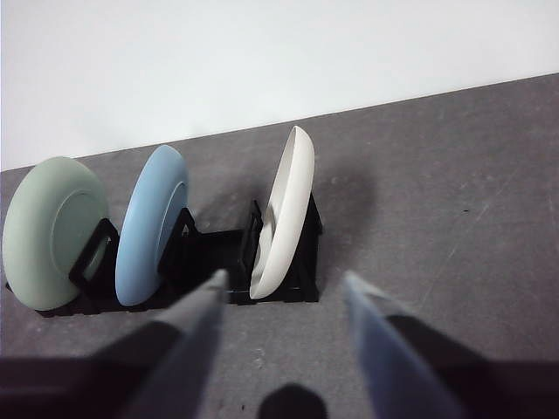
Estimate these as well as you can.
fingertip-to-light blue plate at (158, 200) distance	315 mm
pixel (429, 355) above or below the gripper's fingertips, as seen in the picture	below
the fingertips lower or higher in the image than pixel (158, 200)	lower
